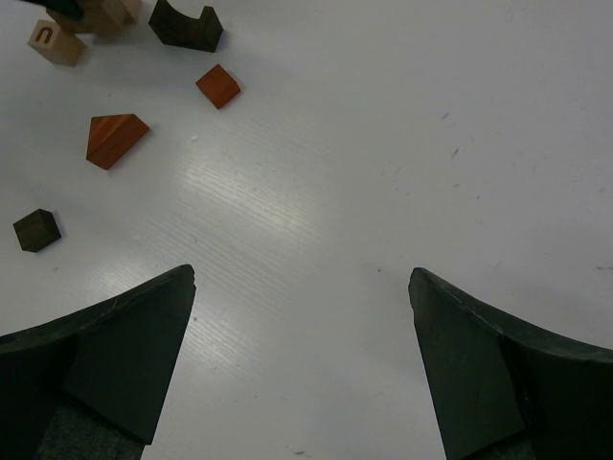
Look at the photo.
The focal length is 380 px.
Prompt: How much distance separates the camera from the dark cube at pixel (36,230)?
Response: around 34.3 centimeters

Prompt: Estimate the left/right move needed to align the gripper with the dark cube at pixel (36,230).
Response: left by 25.1 centimeters

Prompt: tcp to the reddish-brown cube at pixel (217,85) along the approach axis, how far
Response: around 24.6 centimeters

